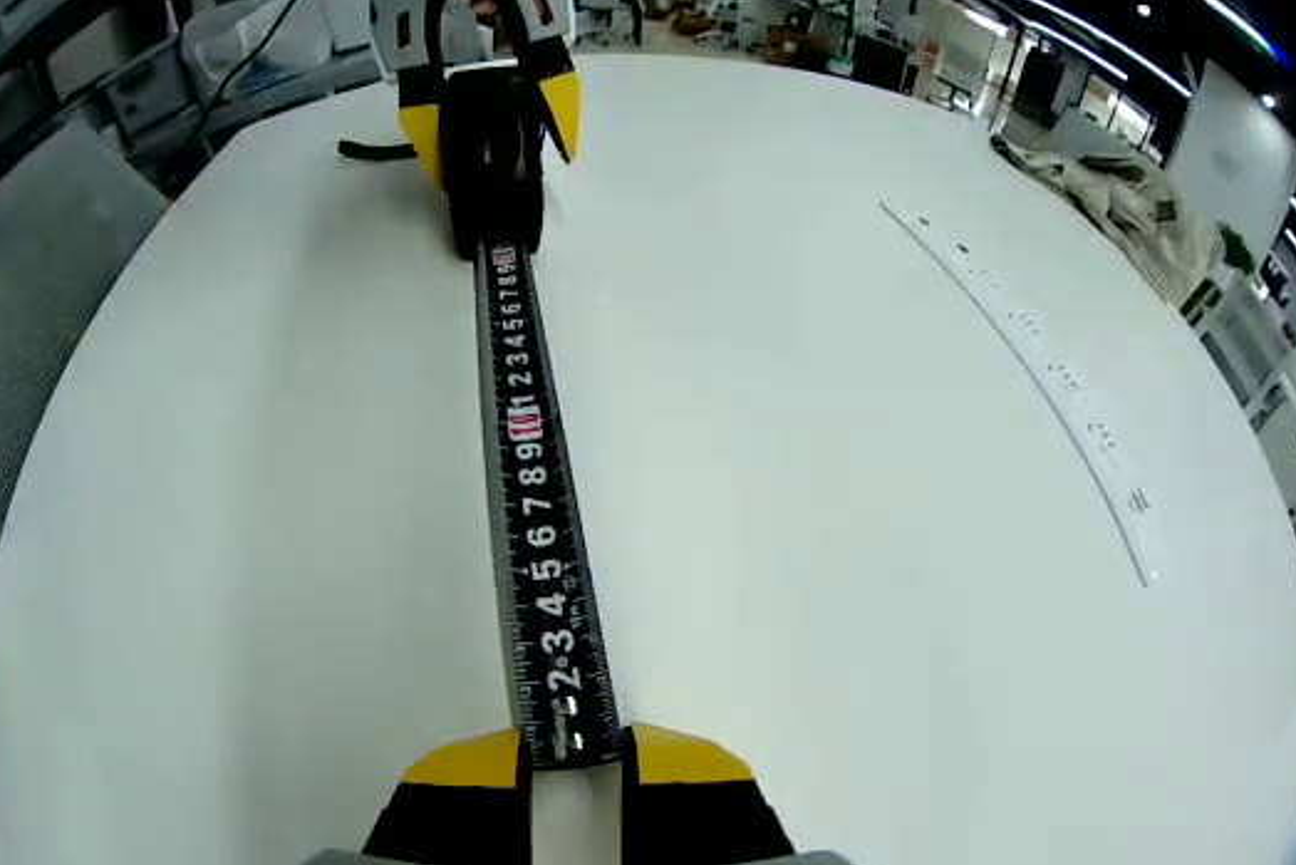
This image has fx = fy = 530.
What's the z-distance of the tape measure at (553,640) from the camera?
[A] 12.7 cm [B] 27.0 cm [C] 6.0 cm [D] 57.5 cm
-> A
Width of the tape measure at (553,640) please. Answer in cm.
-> 2.4 cm
